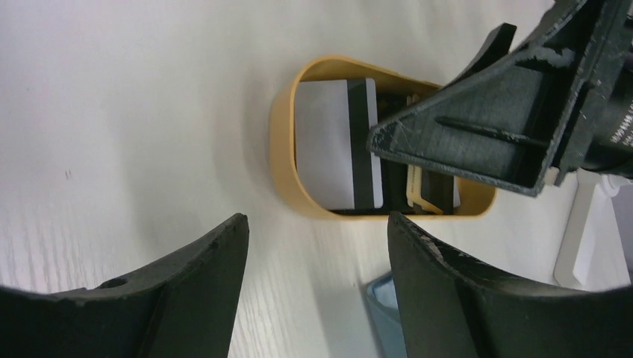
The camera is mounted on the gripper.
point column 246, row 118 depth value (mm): 210
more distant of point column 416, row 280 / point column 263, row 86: point column 263, row 86
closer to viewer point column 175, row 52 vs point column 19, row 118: point column 19, row 118
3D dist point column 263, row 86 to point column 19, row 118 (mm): 129
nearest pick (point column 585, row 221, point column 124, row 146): point column 124, row 146
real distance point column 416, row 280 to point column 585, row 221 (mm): 411
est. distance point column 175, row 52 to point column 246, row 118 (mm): 56
